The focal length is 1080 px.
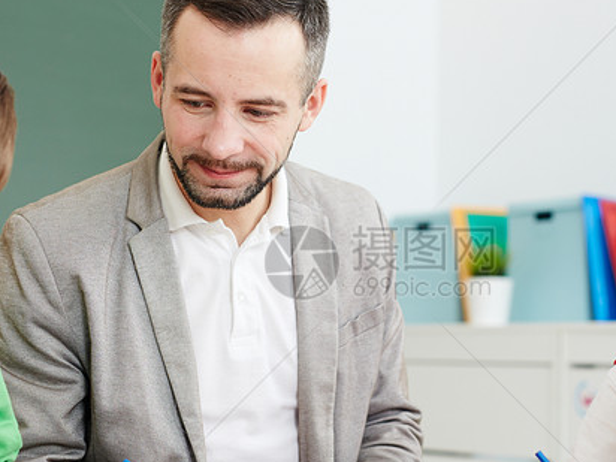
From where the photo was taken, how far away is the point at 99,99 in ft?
9.10

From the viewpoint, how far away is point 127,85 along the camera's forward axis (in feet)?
9.23

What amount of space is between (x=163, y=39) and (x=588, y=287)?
3.91ft

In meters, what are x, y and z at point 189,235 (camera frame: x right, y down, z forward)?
(-0.16, 0.01, 1.50)

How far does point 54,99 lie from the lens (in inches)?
107

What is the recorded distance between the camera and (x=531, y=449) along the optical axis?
2522mm

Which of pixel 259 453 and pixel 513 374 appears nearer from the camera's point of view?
pixel 259 453

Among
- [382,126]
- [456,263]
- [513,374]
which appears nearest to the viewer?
[456,263]

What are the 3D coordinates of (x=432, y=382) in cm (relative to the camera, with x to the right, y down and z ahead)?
(32, 38, 272)

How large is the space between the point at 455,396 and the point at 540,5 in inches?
40.4

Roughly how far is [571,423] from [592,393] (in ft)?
0.45

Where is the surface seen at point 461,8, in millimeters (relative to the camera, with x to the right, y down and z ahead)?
(440, -639, 3096)

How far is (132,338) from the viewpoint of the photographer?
1370 millimetres

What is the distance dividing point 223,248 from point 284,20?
0.32 meters

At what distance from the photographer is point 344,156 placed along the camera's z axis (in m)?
3.11

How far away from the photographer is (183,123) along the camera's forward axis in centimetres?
140

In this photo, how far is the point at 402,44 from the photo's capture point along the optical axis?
3132mm

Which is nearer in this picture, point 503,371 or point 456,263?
point 456,263

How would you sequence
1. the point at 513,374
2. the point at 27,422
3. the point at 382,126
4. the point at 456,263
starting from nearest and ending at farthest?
1. the point at 27,422
2. the point at 456,263
3. the point at 513,374
4. the point at 382,126

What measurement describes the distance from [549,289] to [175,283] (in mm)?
1189

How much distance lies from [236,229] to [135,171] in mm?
160

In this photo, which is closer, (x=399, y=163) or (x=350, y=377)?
(x=350, y=377)

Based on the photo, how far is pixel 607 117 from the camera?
2.01 metres
